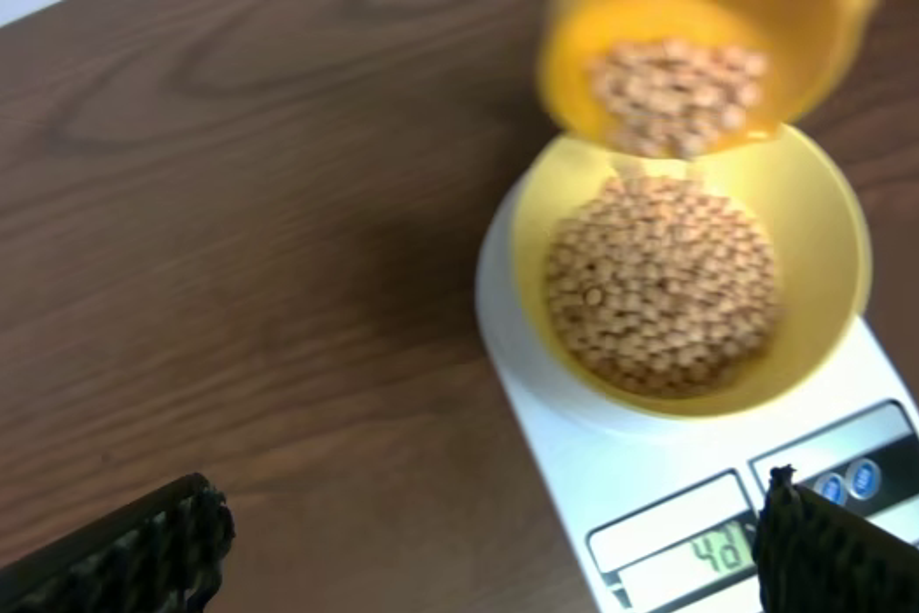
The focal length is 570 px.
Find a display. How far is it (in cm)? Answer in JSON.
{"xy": [706, 559], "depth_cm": 22.8}
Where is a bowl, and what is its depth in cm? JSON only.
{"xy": [779, 176], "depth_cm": 21.4}
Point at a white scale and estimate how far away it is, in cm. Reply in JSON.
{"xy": [655, 480], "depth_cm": 23.3}
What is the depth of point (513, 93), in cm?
31.5
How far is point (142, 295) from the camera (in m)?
0.306
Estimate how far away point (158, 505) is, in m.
0.081
